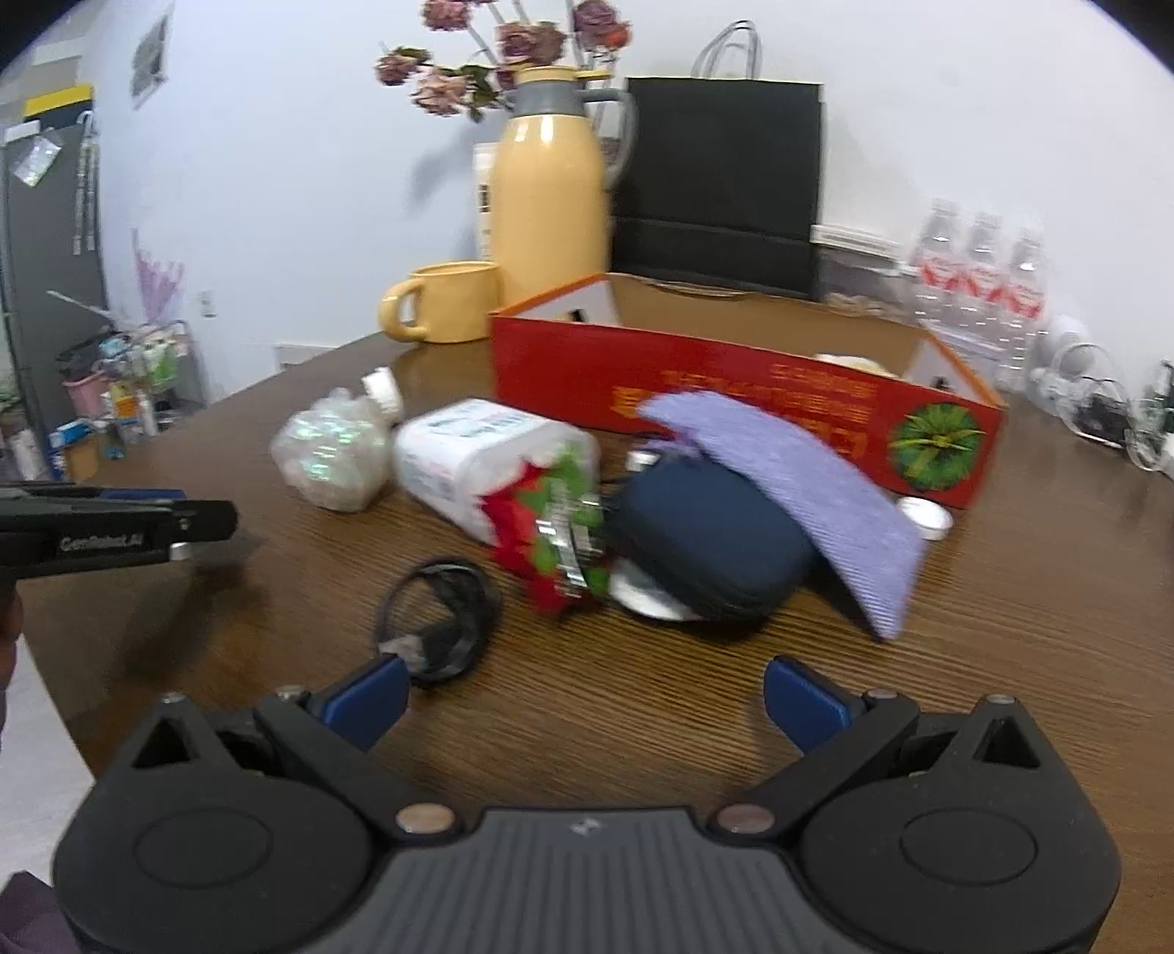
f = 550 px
Depth of the white plastic container at (462, 452) from the viewer? [metres] Answer in JSON.
Answer: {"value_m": 0.228}
Say which is nearer to the lens: the navy case at (690, 521) or the red cardboard box. Answer in JSON.
Answer: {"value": "navy case"}
How wide do my fingers need to spread to hold the navy case at (690, 521)? [metres] Answer in JSON.
Answer: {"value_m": 0.070}
